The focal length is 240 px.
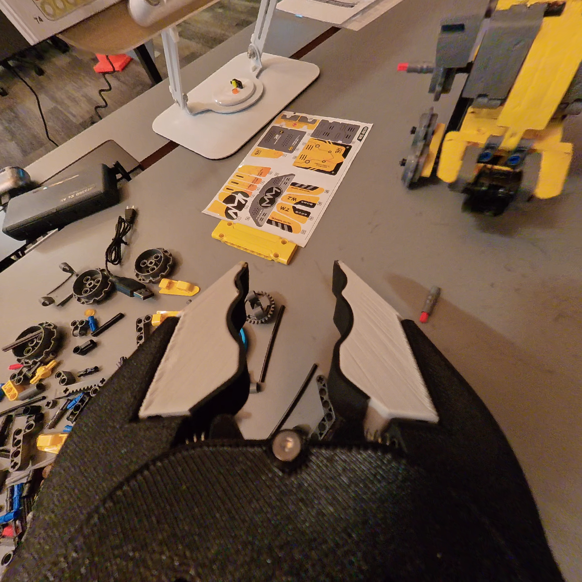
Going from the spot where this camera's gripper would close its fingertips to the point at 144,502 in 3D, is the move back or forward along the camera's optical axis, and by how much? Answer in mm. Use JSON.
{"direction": "back", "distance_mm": 109}

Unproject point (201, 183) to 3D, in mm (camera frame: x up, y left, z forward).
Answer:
(131, 110, 298)

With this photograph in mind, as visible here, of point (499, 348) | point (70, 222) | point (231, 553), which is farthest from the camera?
point (70, 222)

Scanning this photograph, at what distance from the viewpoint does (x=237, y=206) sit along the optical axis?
0.273 m

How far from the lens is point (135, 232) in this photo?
0.279 metres

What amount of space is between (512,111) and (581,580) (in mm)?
251

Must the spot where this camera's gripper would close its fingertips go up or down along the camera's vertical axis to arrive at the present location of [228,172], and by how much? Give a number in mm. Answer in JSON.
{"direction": "up", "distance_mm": 131}

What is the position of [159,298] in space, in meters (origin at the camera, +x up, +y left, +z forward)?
(-0.008, 0.127, 0.237)

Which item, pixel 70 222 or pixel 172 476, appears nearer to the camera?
pixel 172 476

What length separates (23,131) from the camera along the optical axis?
1981 millimetres

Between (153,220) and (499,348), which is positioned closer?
(499,348)

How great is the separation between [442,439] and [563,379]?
0.597 feet

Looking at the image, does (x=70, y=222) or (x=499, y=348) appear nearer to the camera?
(x=499, y=348)

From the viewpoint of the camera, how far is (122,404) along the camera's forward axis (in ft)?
0.208

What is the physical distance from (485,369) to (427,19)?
1.708ft

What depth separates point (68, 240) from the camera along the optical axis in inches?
11.39

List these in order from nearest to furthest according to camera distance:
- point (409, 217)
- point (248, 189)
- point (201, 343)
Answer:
point (201, 343) < point (409, 217) < point (248, 189)

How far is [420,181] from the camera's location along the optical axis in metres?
0.250

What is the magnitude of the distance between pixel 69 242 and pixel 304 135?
1.020 ft

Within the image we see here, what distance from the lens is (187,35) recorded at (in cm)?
229.1

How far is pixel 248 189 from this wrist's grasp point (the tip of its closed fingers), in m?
0.171

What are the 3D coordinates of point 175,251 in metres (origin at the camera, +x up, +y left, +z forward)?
(0.042, 0.123, 0.259)

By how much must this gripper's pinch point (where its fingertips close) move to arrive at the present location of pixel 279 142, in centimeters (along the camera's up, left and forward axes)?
(17.3, 1.5, 15.5)

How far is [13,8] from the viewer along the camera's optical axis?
0.159 metres

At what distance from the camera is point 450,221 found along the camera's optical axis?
0.225 metres

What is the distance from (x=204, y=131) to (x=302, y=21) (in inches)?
12.33

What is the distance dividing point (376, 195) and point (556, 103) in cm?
13.4
